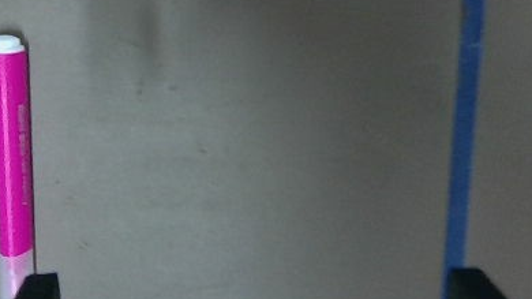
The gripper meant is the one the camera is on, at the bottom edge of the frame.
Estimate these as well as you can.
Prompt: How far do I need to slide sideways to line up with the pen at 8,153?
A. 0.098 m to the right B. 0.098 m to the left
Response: B

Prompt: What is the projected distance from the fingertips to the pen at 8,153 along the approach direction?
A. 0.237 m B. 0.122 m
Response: B

